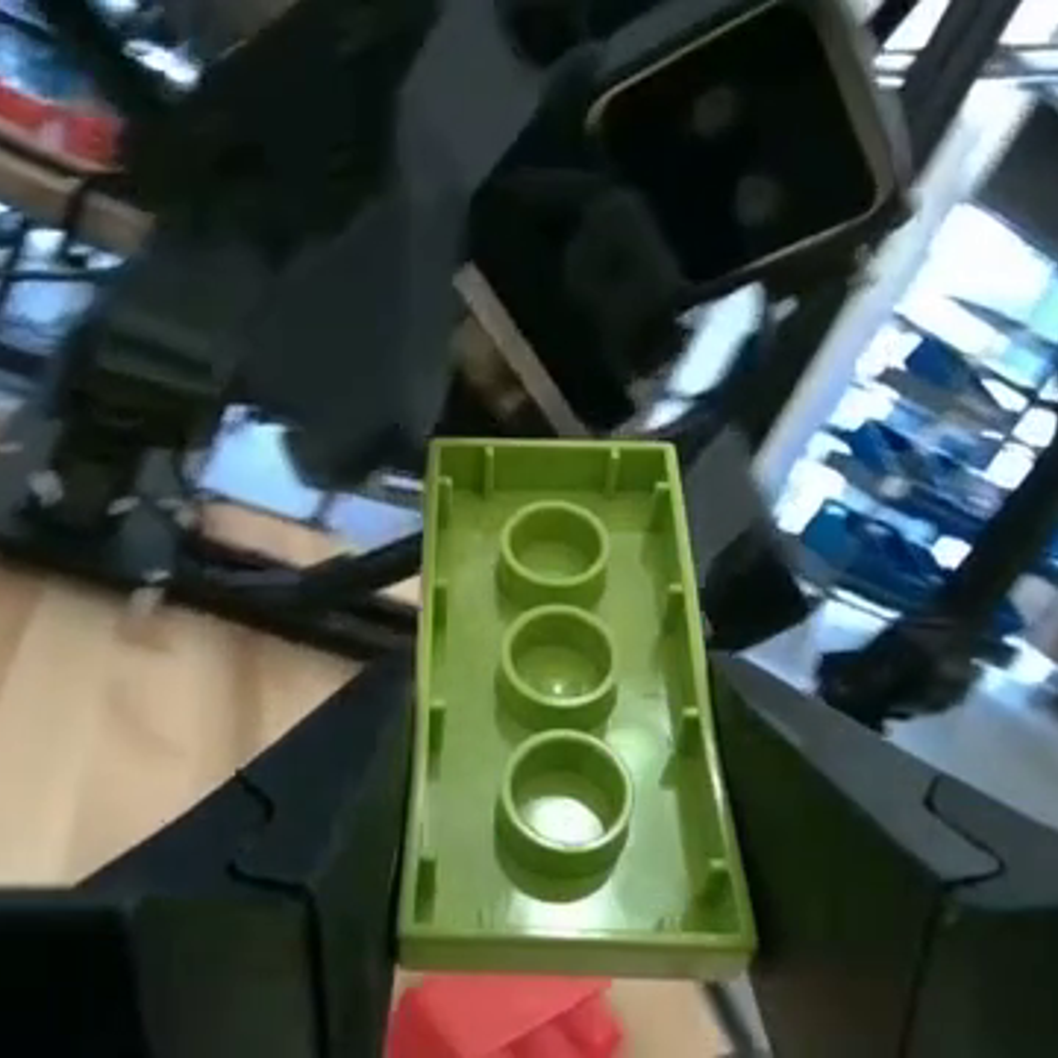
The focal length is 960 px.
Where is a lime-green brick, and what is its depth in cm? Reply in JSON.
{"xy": [565, 706], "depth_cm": 9.9}
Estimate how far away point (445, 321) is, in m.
0.111
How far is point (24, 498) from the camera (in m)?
0.559
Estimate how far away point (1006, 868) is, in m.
0.060
